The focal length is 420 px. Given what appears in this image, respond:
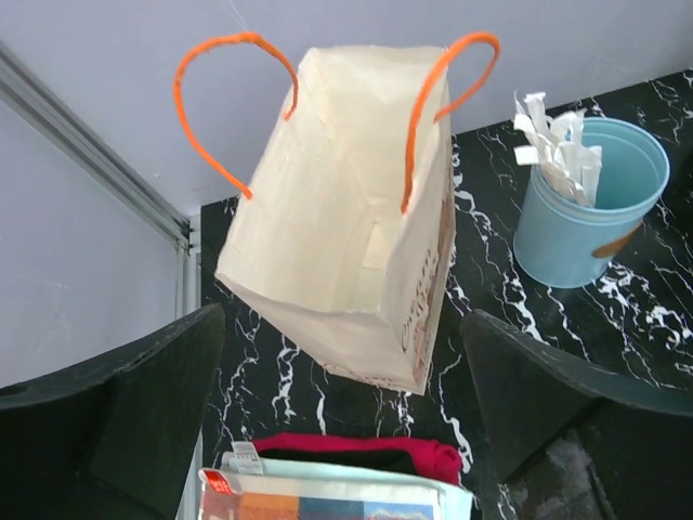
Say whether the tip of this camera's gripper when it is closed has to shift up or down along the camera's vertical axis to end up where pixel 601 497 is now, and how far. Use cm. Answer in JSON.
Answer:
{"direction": "down", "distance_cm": 2.1}

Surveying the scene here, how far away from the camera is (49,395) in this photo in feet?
0.224

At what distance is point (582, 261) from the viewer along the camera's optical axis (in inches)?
16.63

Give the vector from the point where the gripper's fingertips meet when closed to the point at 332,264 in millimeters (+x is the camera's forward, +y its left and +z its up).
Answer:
(329, 15, 18)

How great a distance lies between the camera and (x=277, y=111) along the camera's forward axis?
51.9cm

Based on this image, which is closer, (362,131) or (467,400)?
(362,131)

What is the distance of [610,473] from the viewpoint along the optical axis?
0.068m

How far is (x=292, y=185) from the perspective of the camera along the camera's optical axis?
0.347 metres

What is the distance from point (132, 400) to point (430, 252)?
0.265 m

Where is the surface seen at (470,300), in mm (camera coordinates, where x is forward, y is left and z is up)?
(495, -143, -43)

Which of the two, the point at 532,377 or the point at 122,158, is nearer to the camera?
the point at 532,377

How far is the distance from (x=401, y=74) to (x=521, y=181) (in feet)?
0.984

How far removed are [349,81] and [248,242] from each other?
161 millimetres

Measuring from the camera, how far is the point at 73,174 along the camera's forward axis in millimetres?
477

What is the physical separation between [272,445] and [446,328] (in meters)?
0.229

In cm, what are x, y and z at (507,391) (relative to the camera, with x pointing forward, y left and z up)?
(11.1, -4.2, -3.4)

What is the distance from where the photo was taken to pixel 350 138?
41.2 centimetres

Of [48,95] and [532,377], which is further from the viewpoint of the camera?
[48,95]

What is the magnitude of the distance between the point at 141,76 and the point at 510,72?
43.6cm

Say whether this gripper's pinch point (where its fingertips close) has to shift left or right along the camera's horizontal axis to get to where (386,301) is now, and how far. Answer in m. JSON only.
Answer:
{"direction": "right", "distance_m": 0.023}

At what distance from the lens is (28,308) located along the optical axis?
386 millimetres

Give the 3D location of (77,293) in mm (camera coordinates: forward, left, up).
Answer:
(445, 288, -31)

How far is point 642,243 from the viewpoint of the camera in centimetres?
48.0

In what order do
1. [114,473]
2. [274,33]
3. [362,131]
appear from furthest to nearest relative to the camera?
[274,33] → [362,131] → [114,473]

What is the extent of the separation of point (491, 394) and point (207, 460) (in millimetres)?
447

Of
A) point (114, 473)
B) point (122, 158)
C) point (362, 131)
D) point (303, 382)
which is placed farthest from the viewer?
point (122, 158)

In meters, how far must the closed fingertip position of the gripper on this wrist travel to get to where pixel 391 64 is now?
0.238
